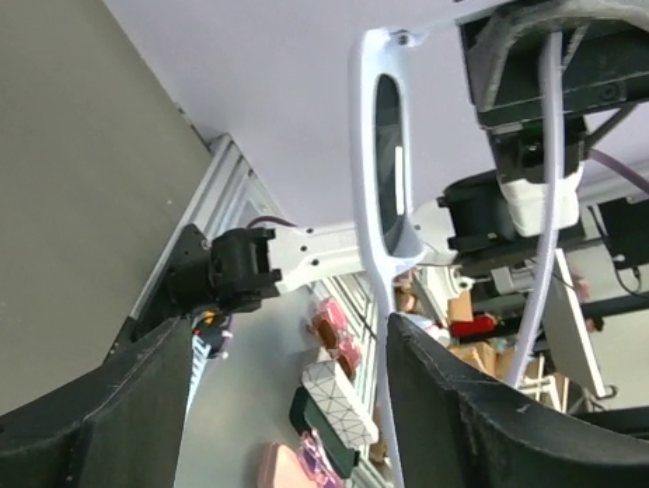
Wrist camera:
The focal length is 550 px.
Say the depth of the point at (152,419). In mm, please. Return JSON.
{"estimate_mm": 102}
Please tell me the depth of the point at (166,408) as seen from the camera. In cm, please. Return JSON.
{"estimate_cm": 11.4}
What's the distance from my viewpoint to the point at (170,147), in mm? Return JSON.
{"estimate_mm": 741}
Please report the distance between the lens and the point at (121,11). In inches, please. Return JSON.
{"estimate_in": 29.5}
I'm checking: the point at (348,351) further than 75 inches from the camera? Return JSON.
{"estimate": false}
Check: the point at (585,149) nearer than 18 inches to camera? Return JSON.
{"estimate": true}
